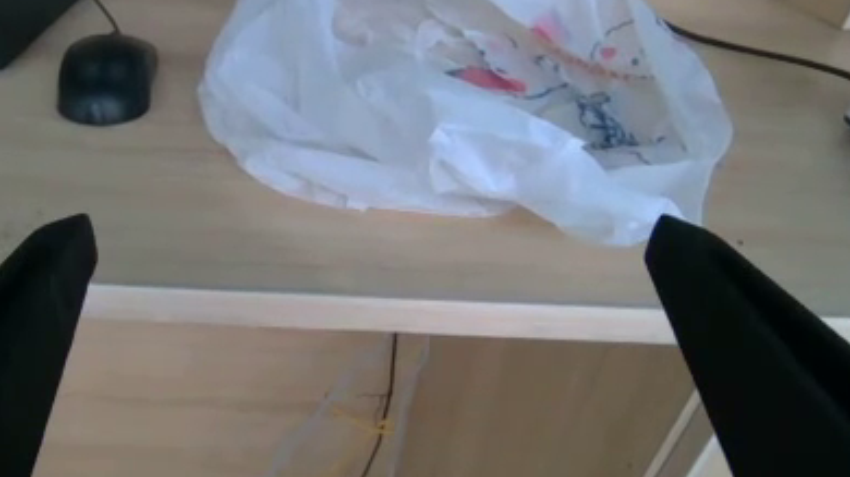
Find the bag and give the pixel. (465,46)
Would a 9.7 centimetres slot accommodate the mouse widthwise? yes
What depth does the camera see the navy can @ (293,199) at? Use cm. can't see any navy can
